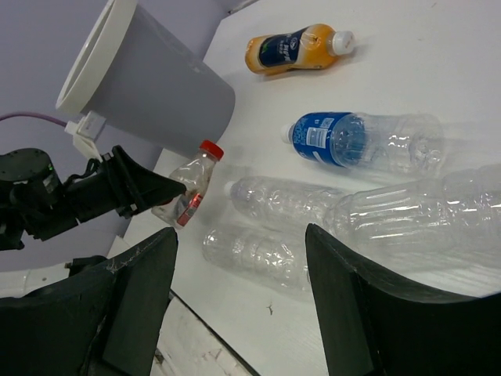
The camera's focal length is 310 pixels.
Which way, and how far, should the hand shift sideways to be centered on the blue-labelled bottle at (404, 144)?
right by 17.1 cm
After going 10 cm forward, am I still short of the blue-labelled bottle? Reply YES or NO.
YES
